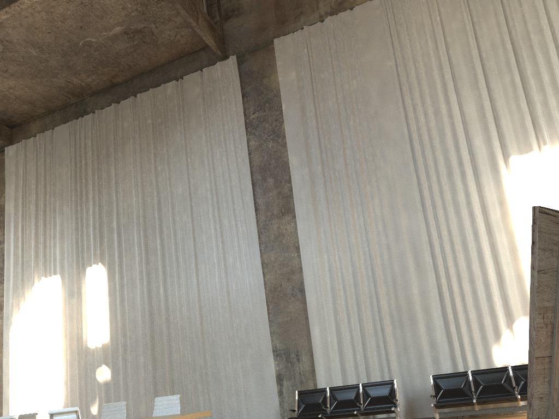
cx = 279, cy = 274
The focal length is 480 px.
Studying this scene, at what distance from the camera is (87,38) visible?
11223 millimetres

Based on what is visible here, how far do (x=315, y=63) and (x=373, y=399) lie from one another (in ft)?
23.7

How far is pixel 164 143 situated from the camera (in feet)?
38.8

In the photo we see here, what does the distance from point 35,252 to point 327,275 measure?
8.19 meters

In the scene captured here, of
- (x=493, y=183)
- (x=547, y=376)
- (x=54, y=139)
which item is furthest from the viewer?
(x=54, y=139)

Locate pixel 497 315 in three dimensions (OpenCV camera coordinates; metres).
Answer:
(3.76, 0.71, 8.30)

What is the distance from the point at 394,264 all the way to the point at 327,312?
1.60m

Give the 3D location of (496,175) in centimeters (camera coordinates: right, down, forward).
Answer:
(394, -180, 870)

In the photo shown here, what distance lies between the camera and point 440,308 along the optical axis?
8.76 meters

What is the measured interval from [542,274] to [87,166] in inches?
505

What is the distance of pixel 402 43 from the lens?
32.1 feet

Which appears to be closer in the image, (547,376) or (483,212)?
(547,376)

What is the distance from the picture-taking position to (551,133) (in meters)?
8.50

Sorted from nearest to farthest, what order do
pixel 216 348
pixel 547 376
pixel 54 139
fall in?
pixel 547 376 → pixel 216 348 → pixel 54 139

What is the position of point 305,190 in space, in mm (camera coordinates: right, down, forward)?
(548, -1770, 10144)

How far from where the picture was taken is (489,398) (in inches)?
275

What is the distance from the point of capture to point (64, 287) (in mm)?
12341

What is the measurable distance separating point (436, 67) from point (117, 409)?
8.58 m

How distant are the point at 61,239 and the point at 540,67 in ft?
37.8

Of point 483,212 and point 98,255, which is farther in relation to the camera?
point 98,255

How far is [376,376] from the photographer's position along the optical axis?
354 inches

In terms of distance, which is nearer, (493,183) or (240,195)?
(493,183)

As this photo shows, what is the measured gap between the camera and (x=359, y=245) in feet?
31.3
